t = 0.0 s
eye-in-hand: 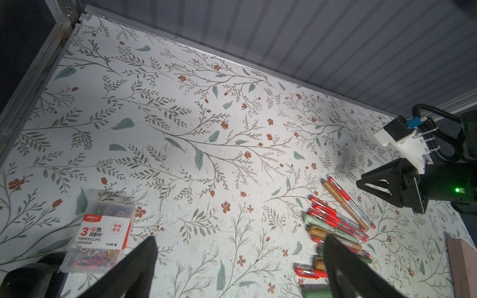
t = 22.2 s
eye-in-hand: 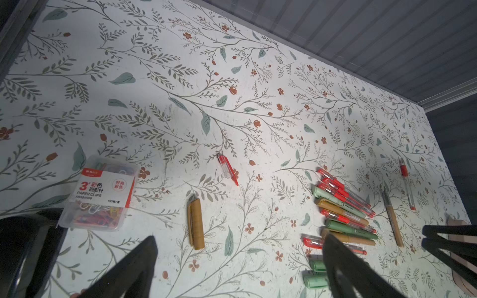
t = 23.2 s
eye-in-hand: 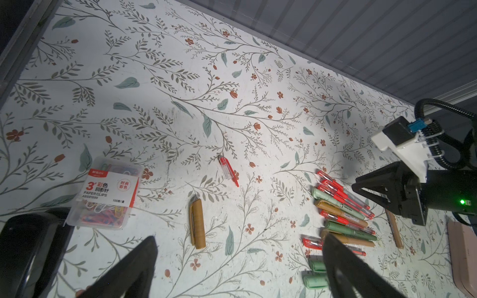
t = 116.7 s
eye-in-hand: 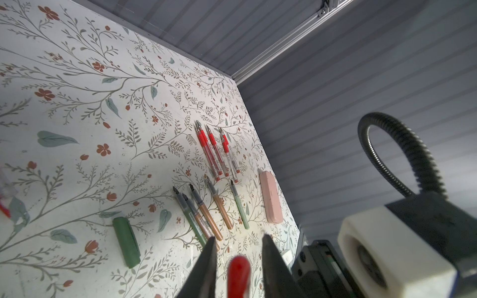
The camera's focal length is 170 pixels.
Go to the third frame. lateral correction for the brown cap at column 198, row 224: left
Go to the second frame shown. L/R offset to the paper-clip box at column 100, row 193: 14.2 cm to the left
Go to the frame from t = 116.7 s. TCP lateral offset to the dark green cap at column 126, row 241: 13.4 cm to the left
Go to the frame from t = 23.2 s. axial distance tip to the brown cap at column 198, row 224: 9.2 cm
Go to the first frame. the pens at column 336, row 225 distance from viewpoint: 34.4 cm
